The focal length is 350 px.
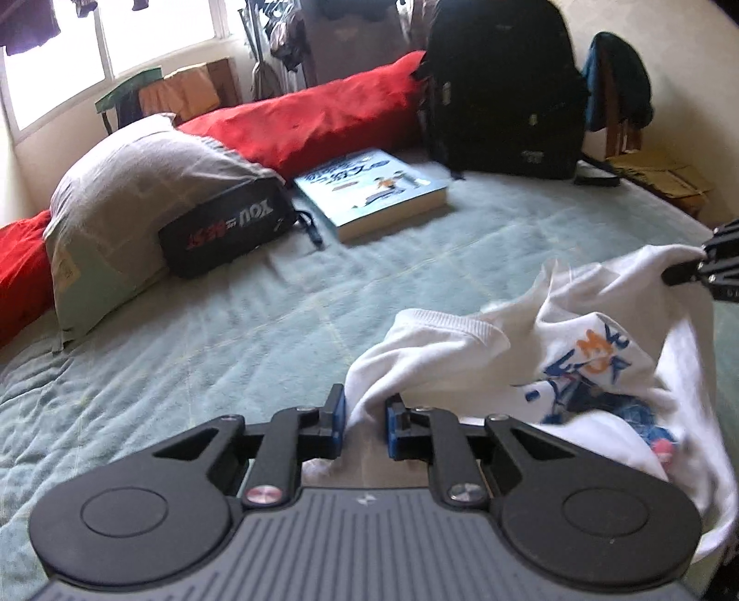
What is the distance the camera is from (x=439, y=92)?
557 millimetres

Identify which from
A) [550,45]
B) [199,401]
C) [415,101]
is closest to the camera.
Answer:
[199,401]

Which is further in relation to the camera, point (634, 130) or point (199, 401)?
point (634, 130)

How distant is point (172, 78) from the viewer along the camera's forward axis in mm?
1131

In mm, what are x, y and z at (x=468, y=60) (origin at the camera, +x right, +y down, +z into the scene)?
(191, -469, 497)

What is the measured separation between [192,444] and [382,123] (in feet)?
2.461

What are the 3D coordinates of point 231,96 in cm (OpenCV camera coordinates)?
(-67.0, -107.8, 138.5)

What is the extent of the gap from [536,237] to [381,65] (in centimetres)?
163.5

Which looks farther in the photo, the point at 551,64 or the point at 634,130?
the point at 634,130

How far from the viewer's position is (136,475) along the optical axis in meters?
0.057

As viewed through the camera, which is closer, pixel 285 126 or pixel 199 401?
pixel 199 401

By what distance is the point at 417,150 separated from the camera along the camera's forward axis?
717 mm

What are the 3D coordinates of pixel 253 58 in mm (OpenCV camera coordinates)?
(-629, -1427, 1476)

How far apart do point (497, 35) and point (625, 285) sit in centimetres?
55.4

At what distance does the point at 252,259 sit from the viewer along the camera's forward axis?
0.467 meters

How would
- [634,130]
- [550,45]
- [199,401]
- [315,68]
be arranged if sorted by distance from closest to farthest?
[199,401] → [550,45] → [634,130] → [315,68]

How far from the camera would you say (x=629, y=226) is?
16.82 inches

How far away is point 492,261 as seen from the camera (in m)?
0.385

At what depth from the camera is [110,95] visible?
1.080 m

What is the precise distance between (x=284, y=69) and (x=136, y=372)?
5.868ft

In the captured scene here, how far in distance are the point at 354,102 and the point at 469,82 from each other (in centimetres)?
31.7

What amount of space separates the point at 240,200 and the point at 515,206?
0.419m

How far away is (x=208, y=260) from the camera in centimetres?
45.8
